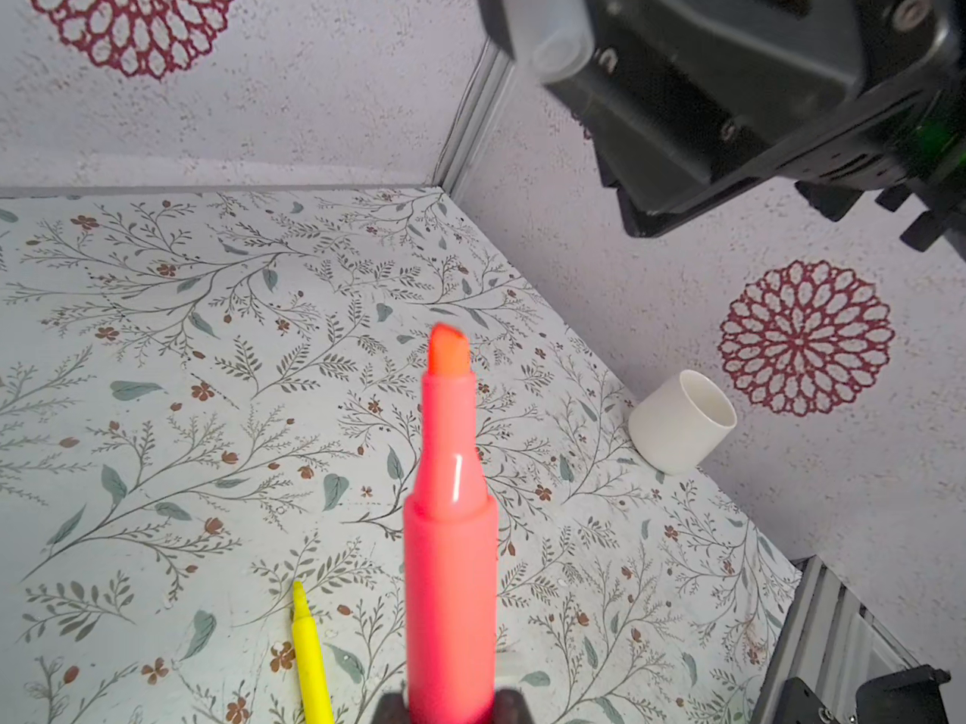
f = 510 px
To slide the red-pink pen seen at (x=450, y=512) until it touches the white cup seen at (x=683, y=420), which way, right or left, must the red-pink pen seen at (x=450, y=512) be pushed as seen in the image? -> Right.
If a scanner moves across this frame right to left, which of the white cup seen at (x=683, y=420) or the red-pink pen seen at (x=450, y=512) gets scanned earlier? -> The white cup.
